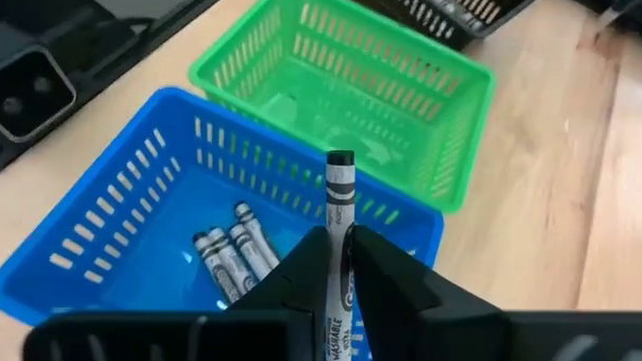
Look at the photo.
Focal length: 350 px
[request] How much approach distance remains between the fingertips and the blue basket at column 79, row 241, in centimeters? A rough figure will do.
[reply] 3
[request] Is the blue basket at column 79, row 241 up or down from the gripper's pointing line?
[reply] down
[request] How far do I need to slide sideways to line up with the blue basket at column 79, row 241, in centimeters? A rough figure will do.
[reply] left 11
